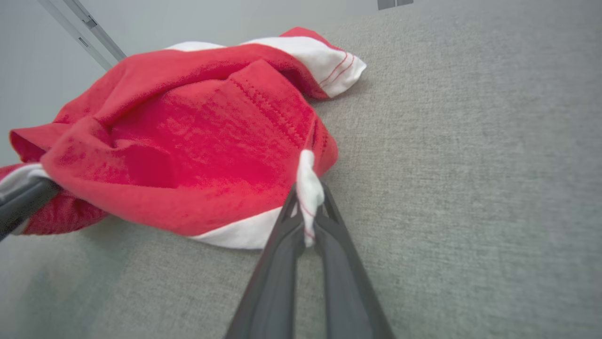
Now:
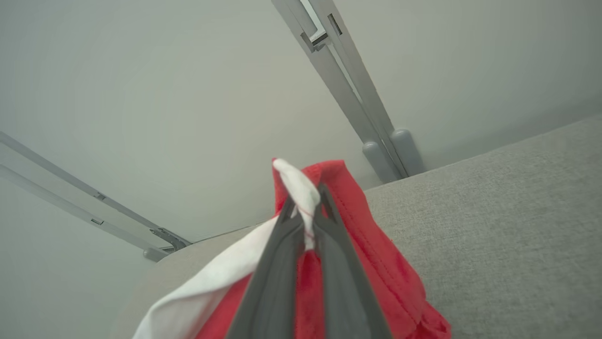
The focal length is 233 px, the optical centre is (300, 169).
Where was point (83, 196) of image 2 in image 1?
[73, 12]
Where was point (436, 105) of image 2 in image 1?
out of view
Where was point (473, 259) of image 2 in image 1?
[476, 0]
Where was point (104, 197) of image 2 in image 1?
[95, 23]
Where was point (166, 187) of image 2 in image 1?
[166, 22]
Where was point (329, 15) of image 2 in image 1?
out of view
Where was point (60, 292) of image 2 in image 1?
[40, 97]
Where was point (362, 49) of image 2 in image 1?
out of view
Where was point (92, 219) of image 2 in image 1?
[80, 39]
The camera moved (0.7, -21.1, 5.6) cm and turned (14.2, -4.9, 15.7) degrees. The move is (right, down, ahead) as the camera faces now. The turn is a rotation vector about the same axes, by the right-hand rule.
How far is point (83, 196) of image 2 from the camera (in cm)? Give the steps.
Match in image 1: (73, 12)
Lens distortion: too large to triangulate
Depth ≈ 81.5 cm
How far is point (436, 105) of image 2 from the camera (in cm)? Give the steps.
Match in image 1: out of view, so can't triangulate
Depth ≈ 43.5 cm
